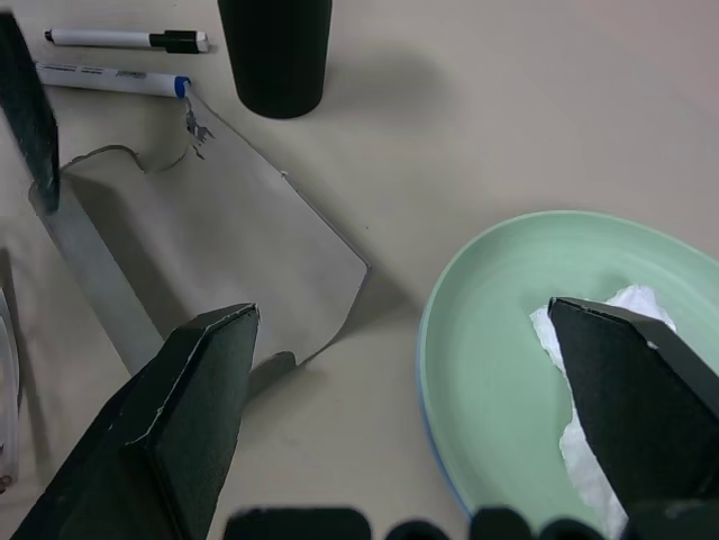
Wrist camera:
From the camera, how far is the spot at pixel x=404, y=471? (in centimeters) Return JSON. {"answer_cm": 18.1}
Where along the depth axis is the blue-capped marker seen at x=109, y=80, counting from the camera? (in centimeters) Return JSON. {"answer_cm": 27.2}
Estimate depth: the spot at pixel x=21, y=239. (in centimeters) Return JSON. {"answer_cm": 21.7}
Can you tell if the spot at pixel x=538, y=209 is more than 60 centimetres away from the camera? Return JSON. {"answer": false}
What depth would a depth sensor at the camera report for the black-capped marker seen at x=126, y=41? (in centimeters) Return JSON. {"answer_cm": 30.2}
